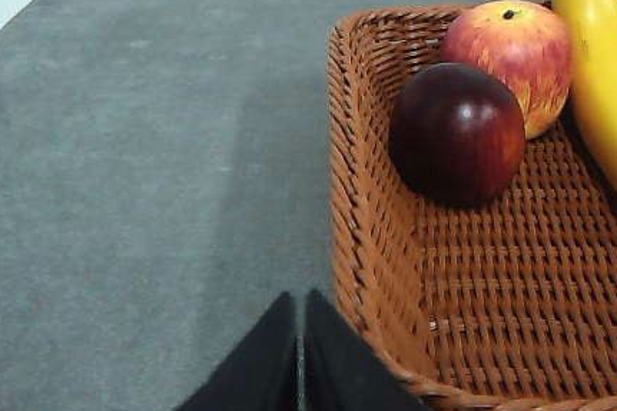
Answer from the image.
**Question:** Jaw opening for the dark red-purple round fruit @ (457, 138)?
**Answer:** about 62 millimetres

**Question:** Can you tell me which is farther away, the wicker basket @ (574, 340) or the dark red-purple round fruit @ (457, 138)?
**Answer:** the dark red-purple round fruit

